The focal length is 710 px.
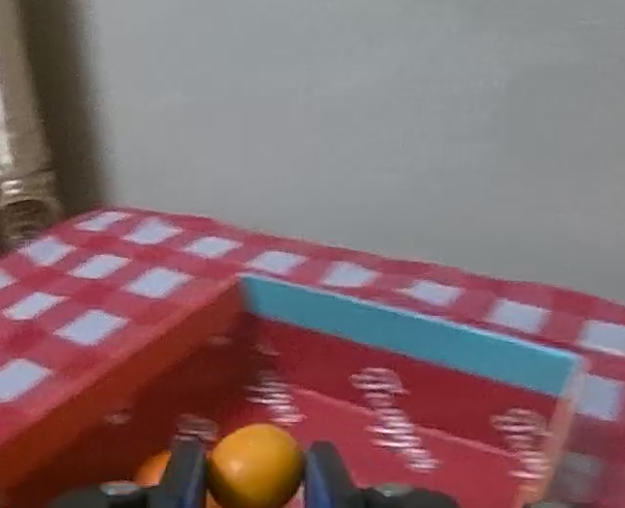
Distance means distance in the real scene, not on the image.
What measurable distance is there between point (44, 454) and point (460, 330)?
17.5cm

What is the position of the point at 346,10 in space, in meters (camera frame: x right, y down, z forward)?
(0.026, -0.174, 0.494)

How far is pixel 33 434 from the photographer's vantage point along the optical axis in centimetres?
24.6

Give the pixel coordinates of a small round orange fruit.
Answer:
(254, 469)

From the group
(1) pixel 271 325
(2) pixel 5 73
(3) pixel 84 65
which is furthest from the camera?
(3) pixel 84 65

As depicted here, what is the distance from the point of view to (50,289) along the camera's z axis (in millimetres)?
468

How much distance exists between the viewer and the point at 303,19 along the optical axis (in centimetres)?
51.4

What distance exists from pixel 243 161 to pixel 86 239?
0.475 feet

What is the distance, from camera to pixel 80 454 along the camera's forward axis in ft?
0.882

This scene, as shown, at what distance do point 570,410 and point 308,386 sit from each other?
14.3 centimetres

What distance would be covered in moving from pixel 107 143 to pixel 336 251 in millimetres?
287

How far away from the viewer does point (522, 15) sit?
433mm

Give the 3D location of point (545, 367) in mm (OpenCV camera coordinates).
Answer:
(95, 45, 279)

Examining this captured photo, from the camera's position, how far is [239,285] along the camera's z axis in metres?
0.345

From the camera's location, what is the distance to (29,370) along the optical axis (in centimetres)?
38.1

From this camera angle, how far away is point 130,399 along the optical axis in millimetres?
291

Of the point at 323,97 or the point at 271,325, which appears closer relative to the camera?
the point at 271,325

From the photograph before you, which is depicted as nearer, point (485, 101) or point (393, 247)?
point (485, 101)
